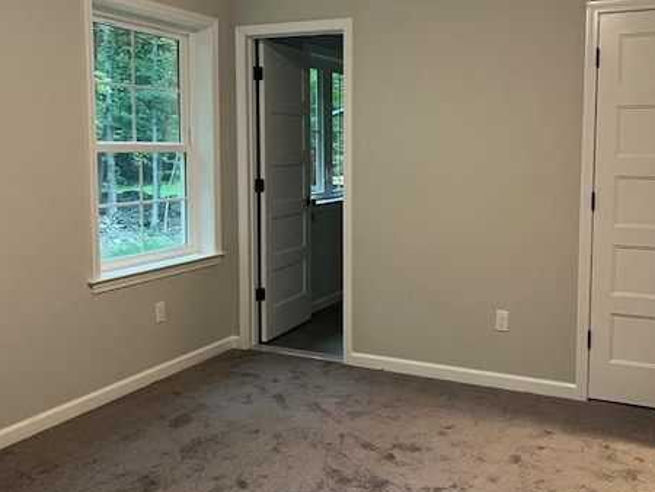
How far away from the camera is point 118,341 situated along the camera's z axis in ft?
12.0

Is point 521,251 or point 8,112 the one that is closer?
point 8,112

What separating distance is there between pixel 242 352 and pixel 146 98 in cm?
173

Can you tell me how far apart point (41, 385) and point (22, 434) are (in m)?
0.23

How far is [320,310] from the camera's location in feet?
18.4

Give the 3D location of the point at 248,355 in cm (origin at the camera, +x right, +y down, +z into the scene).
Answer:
(-51, 71, 441)

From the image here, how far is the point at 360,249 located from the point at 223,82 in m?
1.38

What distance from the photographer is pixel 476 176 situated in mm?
3684

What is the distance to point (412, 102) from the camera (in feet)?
12.5

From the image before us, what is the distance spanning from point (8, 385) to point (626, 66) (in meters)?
3.29

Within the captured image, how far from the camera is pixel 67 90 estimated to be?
3257 mm

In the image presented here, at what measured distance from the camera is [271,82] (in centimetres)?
446

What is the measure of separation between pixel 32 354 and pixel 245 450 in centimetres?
109

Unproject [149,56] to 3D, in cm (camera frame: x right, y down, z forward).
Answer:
(-103, -110, 389)

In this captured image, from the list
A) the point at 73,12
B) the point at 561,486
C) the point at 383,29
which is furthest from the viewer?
the point at 383,29

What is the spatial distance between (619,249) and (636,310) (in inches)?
12.9

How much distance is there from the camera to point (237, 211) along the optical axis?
4482 millimetres

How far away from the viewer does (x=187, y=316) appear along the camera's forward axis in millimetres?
4148

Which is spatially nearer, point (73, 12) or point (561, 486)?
point (561, 486)

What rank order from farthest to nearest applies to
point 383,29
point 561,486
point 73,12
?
point 383,29 → point 73,12 → point 561,486

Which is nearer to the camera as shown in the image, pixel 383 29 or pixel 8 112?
pixel 8 112

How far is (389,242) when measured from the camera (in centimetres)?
399

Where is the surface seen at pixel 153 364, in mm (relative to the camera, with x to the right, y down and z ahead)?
(-982, 669, 3918)
